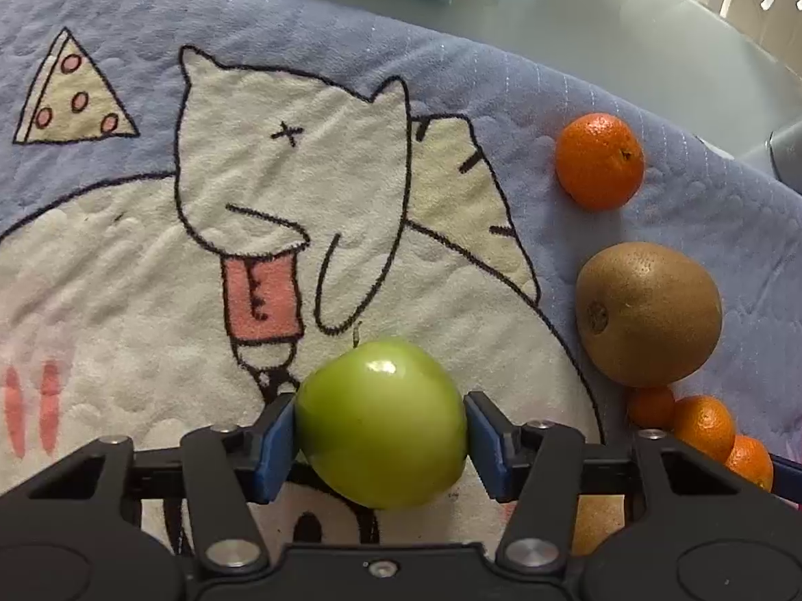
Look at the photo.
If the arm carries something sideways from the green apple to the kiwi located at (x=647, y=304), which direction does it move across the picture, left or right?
Right
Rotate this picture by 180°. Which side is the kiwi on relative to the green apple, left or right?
Left
